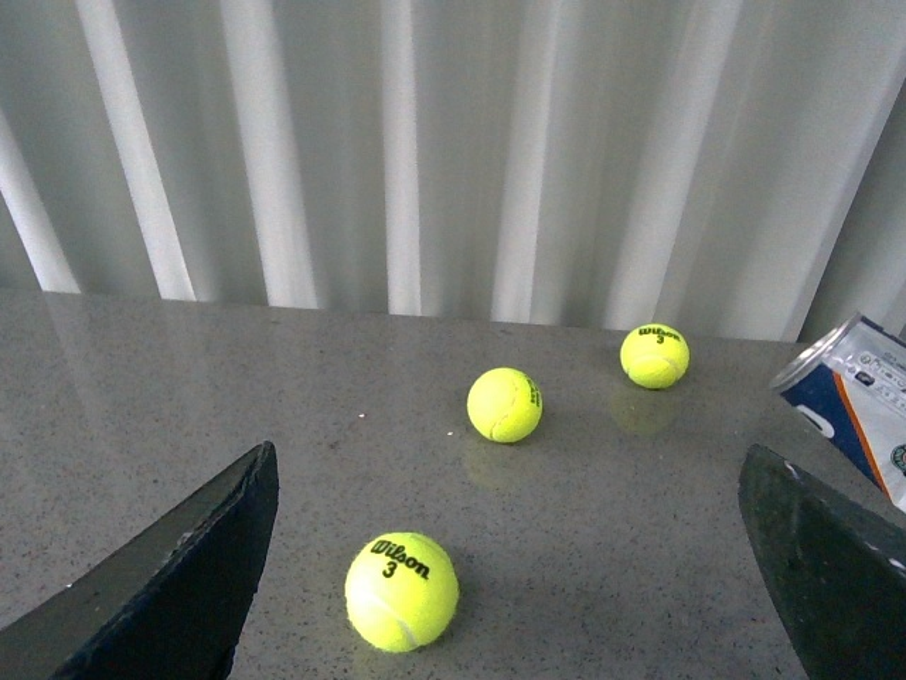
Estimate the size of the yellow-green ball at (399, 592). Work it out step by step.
Real size ≈ 6.5 cm
Endpoints: (346, 592), (457, 592)
Size in the image = 457 - 346 = 111 px
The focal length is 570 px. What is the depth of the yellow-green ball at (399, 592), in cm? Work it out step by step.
Depth = focal length · real size / size in the image = 570 · 6.5 / 111 = 33.4 cm
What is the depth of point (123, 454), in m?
0.475
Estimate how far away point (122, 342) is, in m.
0.626
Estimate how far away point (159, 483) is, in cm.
44.8
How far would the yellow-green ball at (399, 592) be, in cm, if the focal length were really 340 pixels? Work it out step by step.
Depth = focal length · real size / size in the image = 340 · 6.5 / 111 = 19.9 cm
